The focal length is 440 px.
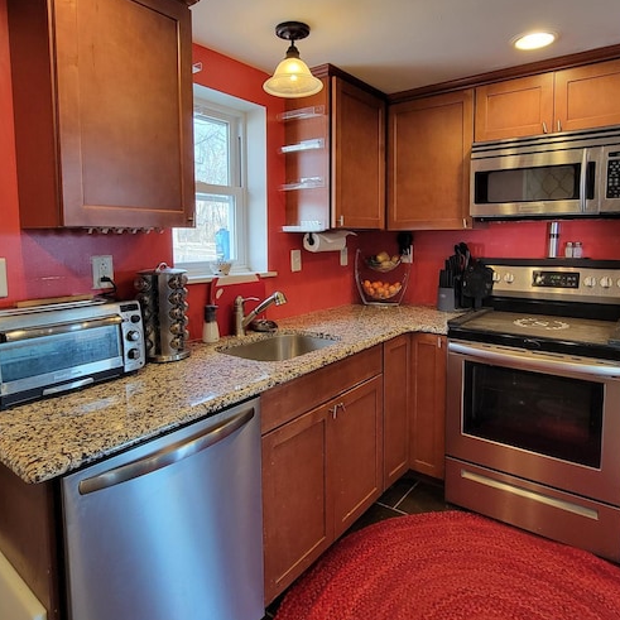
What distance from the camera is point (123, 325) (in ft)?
4.82

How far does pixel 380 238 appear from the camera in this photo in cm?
303

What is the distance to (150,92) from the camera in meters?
1.44

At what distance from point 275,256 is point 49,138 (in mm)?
1280

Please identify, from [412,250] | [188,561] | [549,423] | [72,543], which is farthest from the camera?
[412,250]

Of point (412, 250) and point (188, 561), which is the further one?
point (412, 250)

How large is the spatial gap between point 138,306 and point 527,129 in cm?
202

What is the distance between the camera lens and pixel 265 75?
224cm

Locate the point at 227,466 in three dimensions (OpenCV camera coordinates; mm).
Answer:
(-240, 459, 1364)

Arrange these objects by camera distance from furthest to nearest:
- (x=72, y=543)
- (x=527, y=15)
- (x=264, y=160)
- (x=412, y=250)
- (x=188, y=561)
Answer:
1. (x=412, y=250)
2. (x=264, y=160)
3. (x=527, y=15)
4. (x=188, y=561)
5. (x=72, y=543)

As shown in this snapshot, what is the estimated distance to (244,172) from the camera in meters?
2.33

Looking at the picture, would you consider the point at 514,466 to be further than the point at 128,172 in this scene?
Yes

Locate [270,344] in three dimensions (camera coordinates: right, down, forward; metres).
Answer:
(-0.18, 0.16, 2.14)

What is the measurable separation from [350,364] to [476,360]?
2.05ft

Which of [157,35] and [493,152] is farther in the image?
[493,152]

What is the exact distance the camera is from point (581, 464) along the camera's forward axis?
183 cm

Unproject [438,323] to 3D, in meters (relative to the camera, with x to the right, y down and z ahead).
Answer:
(0.67, 0.07, 2.27)

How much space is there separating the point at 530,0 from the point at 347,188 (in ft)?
3.71

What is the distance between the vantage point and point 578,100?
199cm

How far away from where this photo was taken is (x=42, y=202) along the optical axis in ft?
4.39

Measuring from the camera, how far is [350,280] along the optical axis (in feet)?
9.64

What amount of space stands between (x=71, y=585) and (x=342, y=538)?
123 cm

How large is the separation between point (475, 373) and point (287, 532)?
1.08 meters
